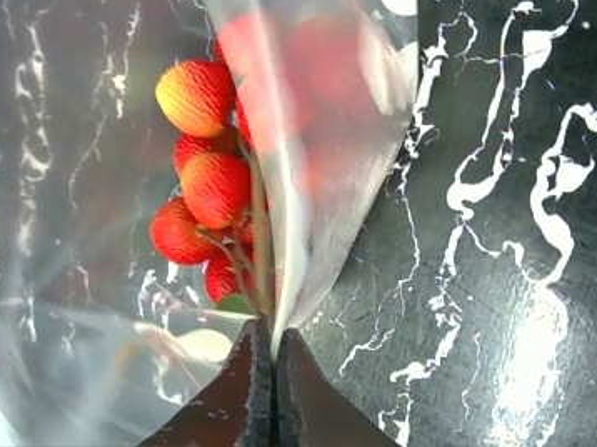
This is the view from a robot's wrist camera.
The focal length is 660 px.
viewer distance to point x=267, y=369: 0.115 m.
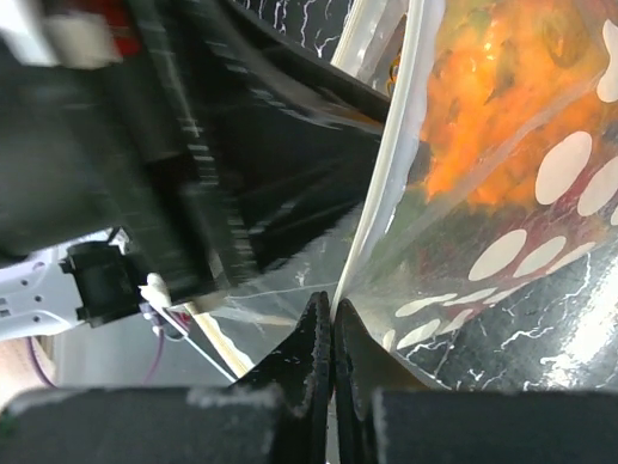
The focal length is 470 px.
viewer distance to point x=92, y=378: 0.802 m.
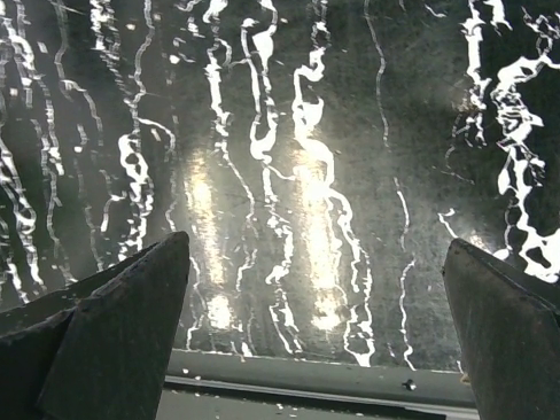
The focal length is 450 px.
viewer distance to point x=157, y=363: 0.128 m.
